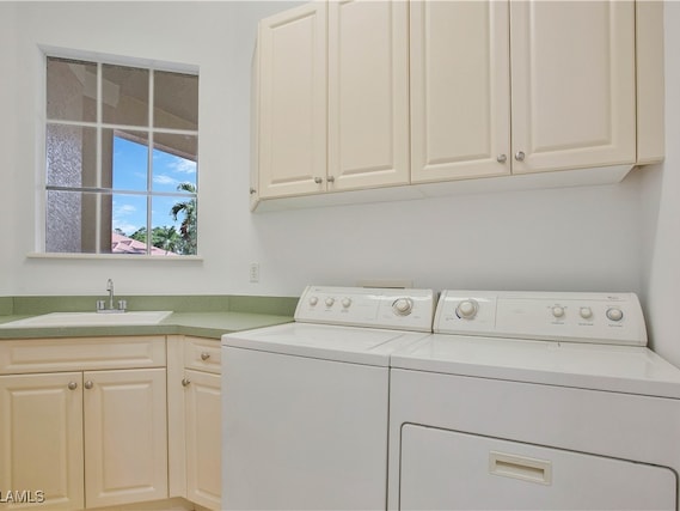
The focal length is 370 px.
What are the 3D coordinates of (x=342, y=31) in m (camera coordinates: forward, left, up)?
(1.61, -0.01, 0.97)

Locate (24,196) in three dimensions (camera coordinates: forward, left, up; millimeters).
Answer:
(2128, 1784, 331)

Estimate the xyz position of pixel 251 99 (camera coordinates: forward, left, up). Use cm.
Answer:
(224, 53, 93)

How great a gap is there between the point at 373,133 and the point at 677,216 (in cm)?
103

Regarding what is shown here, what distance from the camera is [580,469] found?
2.78 ft

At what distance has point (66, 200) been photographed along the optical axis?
227cm

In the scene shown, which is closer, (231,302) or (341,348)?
(341,348)

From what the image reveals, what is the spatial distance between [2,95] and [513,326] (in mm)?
2849

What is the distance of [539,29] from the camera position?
4.16 feet

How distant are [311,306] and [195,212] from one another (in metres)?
1.13

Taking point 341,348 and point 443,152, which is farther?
point 443,152

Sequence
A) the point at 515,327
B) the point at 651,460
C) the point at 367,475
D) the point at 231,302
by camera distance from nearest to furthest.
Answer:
the point at 651,460 < the point at 367,475 < the point at 515,327 < the point at 231,302

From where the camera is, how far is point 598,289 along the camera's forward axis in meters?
1.48

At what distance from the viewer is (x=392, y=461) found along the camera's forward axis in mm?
1040

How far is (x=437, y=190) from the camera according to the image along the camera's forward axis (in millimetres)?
1644

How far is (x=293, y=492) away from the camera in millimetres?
1184

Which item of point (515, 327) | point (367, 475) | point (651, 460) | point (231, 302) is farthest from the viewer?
point (231, 302)

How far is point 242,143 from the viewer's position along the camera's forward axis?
229cm

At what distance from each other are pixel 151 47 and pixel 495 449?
2.70 meters

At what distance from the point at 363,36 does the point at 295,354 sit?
1.31 meters

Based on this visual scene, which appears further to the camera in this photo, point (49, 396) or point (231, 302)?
point (231, 302)

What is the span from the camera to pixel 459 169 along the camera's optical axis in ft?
4.57

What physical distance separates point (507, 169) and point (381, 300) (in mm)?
722
